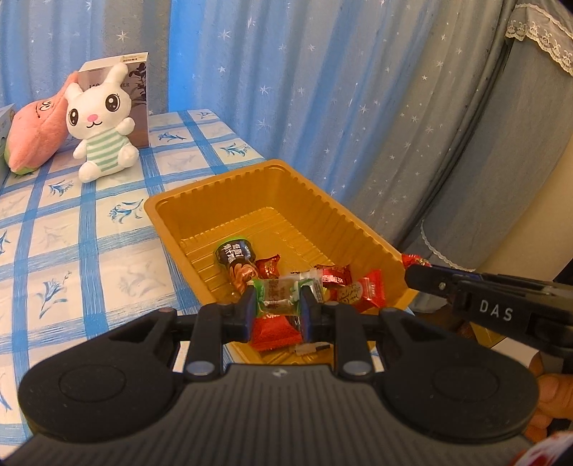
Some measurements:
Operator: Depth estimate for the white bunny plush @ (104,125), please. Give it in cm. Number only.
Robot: 33.9
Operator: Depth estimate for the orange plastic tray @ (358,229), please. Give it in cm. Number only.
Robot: 32.0
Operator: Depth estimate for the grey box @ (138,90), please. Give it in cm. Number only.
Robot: 39.3
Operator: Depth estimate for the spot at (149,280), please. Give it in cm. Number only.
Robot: 28.3
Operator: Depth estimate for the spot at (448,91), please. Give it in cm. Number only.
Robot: 79.6
